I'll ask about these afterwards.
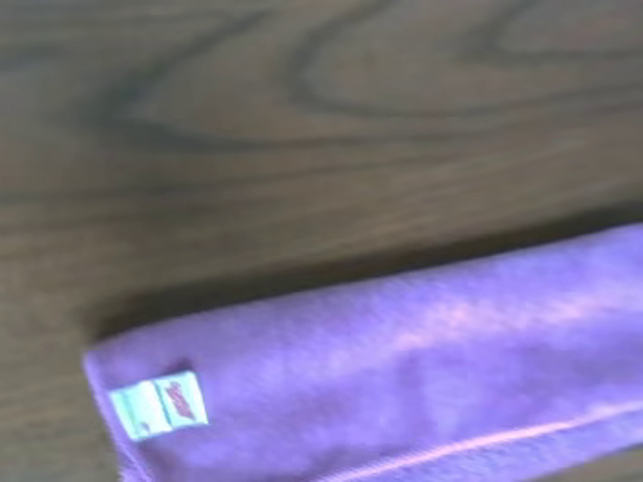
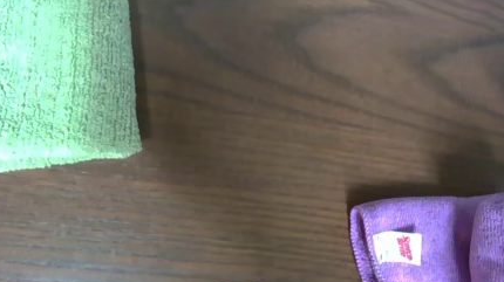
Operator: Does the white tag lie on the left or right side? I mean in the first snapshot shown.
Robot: left
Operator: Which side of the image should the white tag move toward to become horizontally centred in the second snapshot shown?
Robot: left
